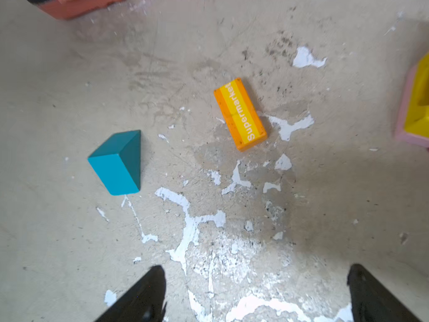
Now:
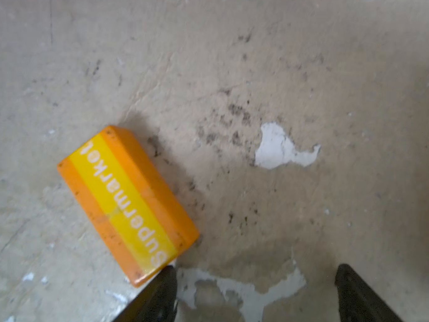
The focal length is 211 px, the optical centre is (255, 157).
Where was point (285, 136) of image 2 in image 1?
[309, 53]
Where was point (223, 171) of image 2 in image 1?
[276, 67]
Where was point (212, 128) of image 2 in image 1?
[272, 48]
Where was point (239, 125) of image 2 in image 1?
[286, 47]
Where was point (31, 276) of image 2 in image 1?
[183, 108]
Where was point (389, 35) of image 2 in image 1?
[367, 7]
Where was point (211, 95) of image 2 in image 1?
[274, 33]
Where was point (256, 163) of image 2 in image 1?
[293, 64]
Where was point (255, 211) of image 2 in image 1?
[291, 87]
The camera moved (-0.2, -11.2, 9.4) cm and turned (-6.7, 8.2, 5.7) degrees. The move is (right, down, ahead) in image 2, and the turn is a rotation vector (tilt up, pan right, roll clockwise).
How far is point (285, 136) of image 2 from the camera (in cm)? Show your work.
In image 1: (309, 53)
Lens distortion: small, but non-square pixels can throw off triangulation
Depth ≈ 10.3 cm
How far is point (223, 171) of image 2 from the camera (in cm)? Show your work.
In image 1: (276, 67)
Lens distortion: small, but non-square pixels can throw off triangulation
Depth ≈ 10.1 cm
